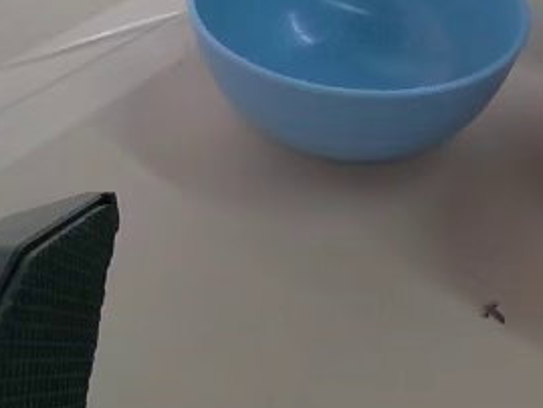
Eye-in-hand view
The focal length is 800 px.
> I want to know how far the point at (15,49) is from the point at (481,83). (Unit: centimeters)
22.4
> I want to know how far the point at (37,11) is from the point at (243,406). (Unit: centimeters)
25.2
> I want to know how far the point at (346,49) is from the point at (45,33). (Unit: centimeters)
14.7
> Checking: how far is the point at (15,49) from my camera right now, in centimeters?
37.8
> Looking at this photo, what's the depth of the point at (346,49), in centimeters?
35.9
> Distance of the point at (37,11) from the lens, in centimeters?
40.3
